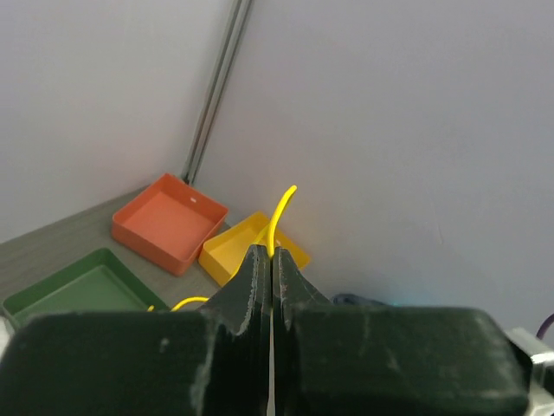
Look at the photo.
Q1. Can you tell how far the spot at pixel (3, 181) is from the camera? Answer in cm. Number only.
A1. 54.8

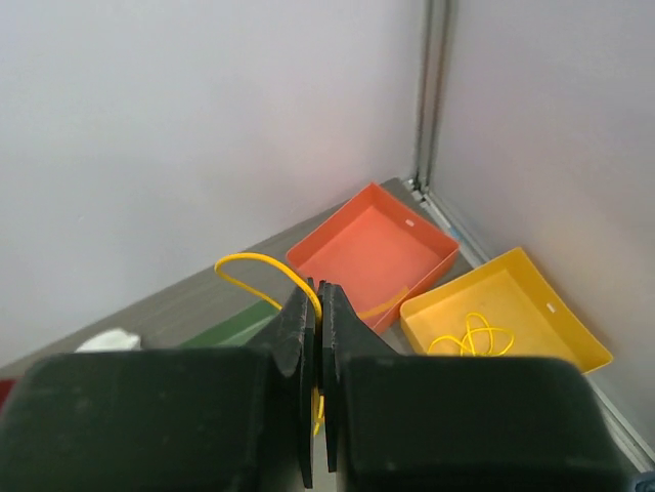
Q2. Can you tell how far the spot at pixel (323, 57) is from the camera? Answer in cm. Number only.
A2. 49.6

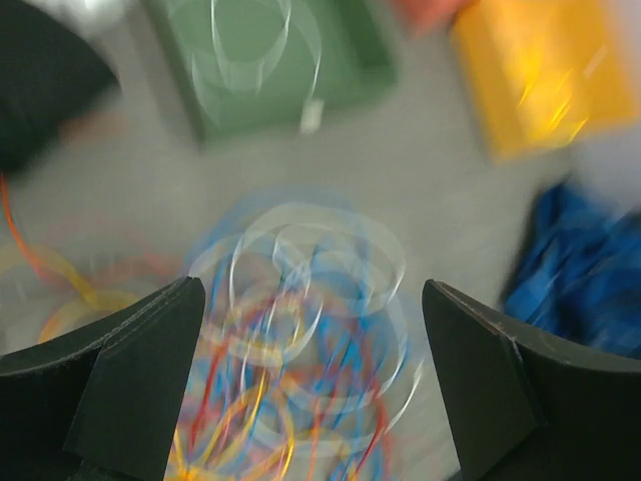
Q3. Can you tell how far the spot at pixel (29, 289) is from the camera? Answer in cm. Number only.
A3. 27.2

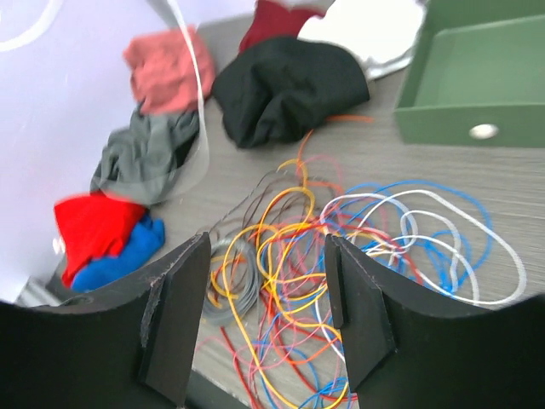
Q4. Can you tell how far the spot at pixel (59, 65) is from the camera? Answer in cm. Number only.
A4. 70.1

